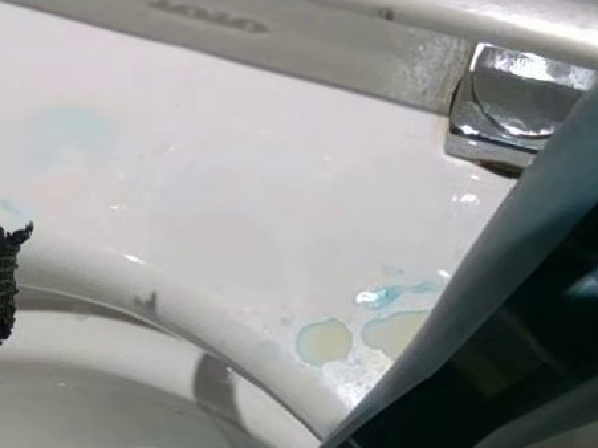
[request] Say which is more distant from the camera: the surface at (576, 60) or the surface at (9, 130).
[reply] The surface at (9, 130).
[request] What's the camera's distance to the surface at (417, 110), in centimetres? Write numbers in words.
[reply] Seventeen centimetres.
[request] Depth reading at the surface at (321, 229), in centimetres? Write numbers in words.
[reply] Seventeen centimetres.
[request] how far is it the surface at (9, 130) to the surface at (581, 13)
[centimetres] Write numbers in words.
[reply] Twelve centimetres.
